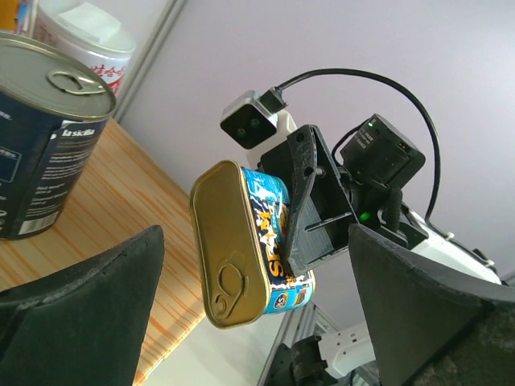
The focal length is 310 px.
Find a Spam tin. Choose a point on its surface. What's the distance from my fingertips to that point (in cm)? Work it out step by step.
Where the fingertips would meet: at (255, 232), depth ~ 14.9 cm
Spam tin: at (238, 204), depth ~ 19.1 cm
Forward = object depth - fingertip depth = 19.1 - 14.9 = 4.2 cm
Right of the fingertips ~ -1.1 cm
Down from the fingertips ~ -1.2 cm
Straight-line distance = sqrt(forward**2 + right**2 + down**2) = sqrt(4.2**2 + (-1.1)**2 + (-1.2)**2) = 4.5 cm
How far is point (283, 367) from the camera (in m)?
0.627
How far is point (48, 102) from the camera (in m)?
0.165
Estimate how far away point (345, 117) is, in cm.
72.8
